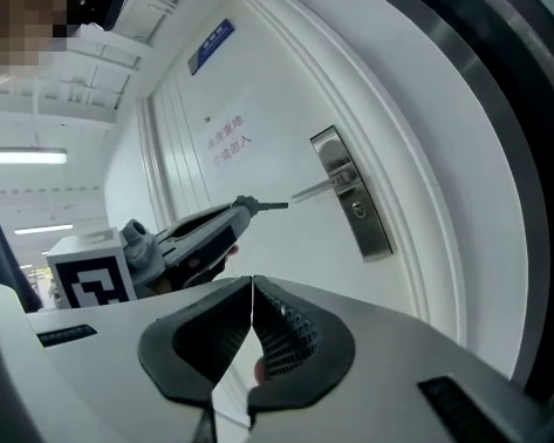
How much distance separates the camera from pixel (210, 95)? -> 0.543 m
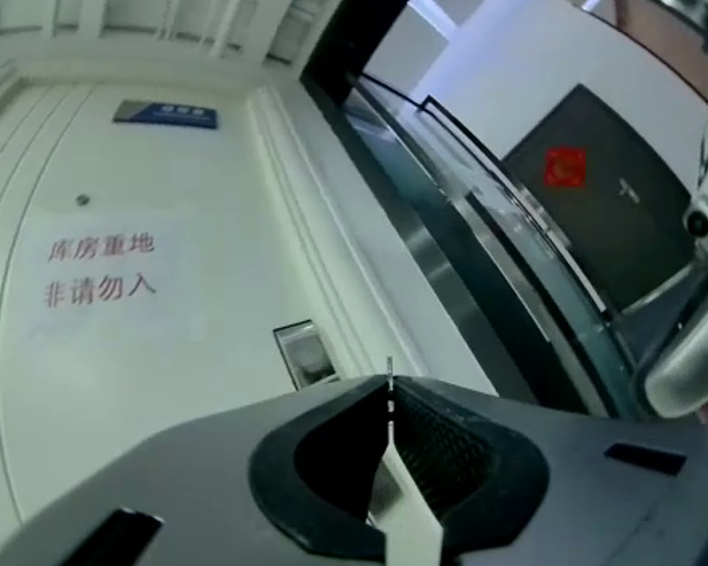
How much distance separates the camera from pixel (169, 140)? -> 0.461 m
